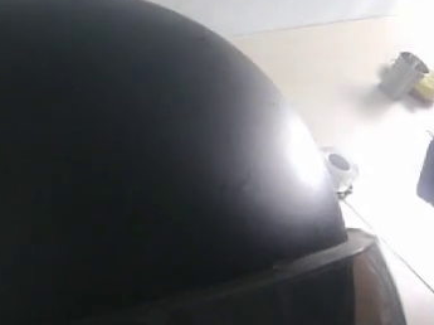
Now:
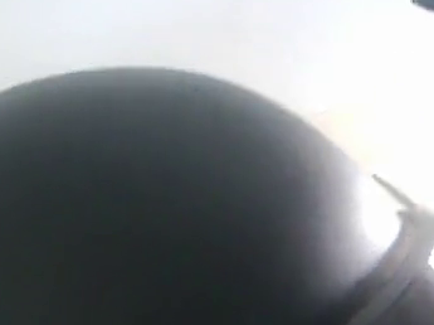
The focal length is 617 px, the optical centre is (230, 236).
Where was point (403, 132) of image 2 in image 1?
[287, 70]
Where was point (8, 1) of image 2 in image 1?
out of view
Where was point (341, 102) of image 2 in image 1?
[233, 29]
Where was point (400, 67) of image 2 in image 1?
[293, 3]
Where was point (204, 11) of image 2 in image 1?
out of view
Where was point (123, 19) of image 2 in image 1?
out of view
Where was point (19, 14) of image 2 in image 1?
out of view
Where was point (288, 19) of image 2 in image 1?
out of view
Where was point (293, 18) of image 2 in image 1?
out of view
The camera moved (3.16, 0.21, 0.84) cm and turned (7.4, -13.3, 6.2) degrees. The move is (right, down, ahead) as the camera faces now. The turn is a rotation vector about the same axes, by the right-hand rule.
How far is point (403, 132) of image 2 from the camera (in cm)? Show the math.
Match in image 1: (287, 70)
Lens distortion: small
Corrected for the turn = (287, 70) rotated by (-7.4, 13.3, -6.2) degrees = (419, 134)
Shift in x = 419 - 403 = 16 px
Pixels from centre = 419 - 230 = 189 px
Depth = (focal length * move right - pixels from centre * move ahead) / shift = (617 * 3.16 - 189 * 0.84) / 16 = (1949.72 - 158.76) / 16 = 1790.96 / 16 = 111.9 cm
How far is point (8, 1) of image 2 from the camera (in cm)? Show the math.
Match in image 1: out of view, so can't triangulate
Depth by eye ≈ 54.5 cm
